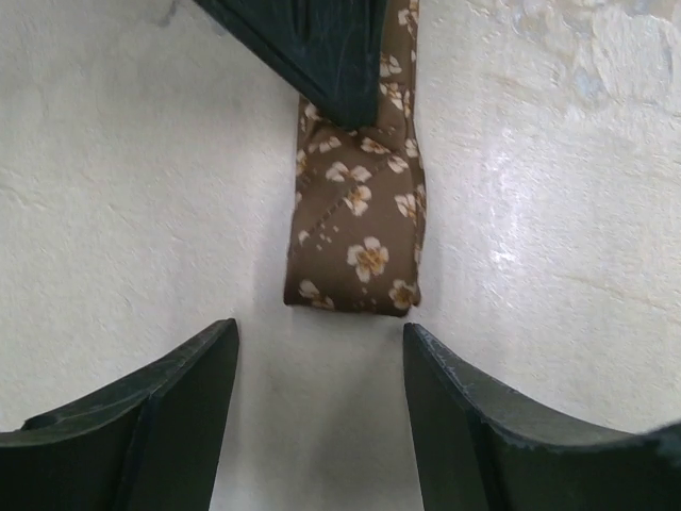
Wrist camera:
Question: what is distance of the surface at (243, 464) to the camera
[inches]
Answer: 5.9 in

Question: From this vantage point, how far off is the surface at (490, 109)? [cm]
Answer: 16.2 cm

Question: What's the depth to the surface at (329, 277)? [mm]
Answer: 122 mm

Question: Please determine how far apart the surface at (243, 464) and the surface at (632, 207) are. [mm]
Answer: 160 mm

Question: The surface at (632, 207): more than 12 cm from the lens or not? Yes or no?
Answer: yes

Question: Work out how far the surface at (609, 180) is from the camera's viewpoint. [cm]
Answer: 16.0 cm

